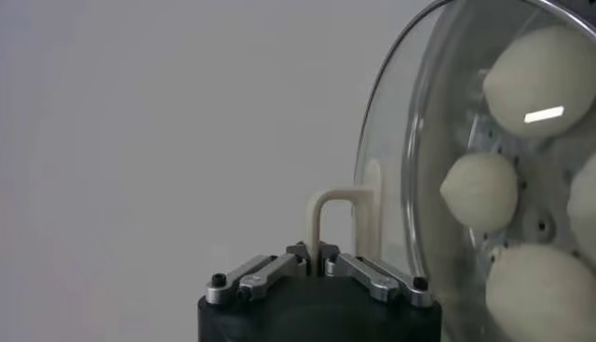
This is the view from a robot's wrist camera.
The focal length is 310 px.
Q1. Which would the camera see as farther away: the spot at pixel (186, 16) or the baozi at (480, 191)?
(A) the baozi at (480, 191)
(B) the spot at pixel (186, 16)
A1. (B) the spot at pixel (186, 16)

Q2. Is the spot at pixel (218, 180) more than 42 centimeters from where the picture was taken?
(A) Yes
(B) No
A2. (A) Yes

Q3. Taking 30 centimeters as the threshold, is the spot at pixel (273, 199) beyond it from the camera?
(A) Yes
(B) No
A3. (A) Yes

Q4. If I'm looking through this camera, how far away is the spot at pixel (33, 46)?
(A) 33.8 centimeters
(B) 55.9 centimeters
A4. (B) 55.9 centimeters

